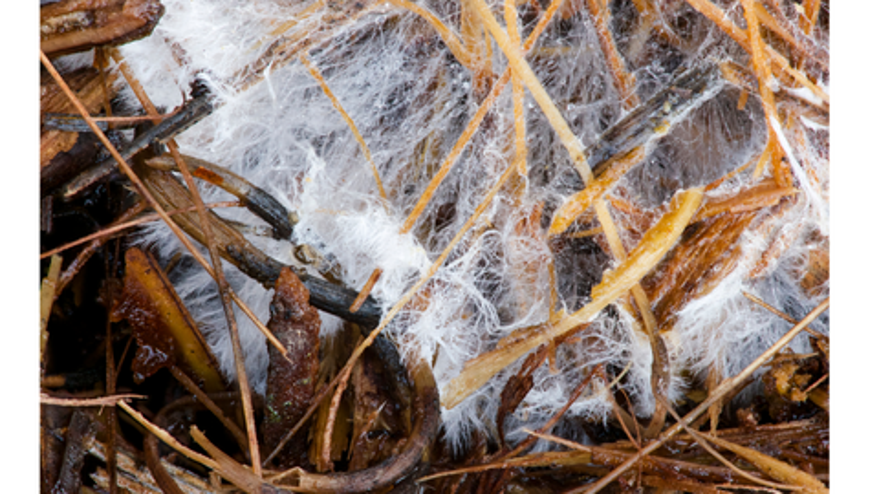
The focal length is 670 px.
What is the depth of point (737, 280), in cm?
7.6
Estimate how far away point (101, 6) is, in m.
0.07
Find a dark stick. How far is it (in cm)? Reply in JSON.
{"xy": [656, 114], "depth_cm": 7.2}
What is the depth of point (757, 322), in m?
0.08
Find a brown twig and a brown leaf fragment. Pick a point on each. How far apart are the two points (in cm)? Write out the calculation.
Brown twig: at (217, 271), depth: about 6.9 cm
Brown leaf fragment: at (293, 370), depth: about 7.0 cm
Difference in the image plane: about 1.3 cm
Depth difference = 7.0 - 6.9 = 0.1 cm
Straight-line distance = sqrt(difference in the image plane^2 + depth difference^2) = sqrt(1.3^2 + 0.1^2) = 1.3 cm
